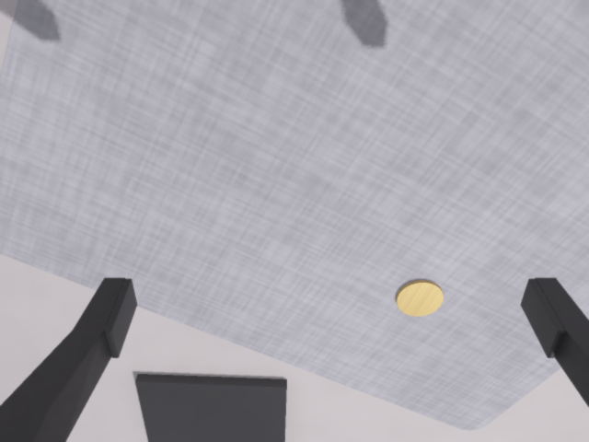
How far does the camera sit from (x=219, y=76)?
206 mm

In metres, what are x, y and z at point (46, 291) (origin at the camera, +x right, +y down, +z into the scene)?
(-0.129, 0.037, 0.273)

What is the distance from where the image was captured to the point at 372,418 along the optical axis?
1.081 ft

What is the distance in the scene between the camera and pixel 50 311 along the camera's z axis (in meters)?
0.282

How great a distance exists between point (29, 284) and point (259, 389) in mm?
138

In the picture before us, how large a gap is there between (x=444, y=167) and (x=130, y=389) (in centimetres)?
22.6

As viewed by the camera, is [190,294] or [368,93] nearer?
[368,93]

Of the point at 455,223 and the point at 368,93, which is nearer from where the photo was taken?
the point at 368,93

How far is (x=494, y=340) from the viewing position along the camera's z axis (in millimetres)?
287

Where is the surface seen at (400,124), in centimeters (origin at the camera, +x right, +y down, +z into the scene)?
(4.3, -3.9, 21.6)

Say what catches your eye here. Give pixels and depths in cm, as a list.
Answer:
- tile (212,408): 31.8 cm
- coin (420,297): 26.7 cm

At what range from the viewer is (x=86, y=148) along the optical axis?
0.738ft

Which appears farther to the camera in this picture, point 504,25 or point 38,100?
point 38,100

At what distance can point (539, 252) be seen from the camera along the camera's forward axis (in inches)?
9.91

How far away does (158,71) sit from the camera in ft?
0.672

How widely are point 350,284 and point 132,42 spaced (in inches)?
5.89

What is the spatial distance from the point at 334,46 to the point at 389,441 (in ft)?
0.849

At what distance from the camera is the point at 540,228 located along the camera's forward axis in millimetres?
244
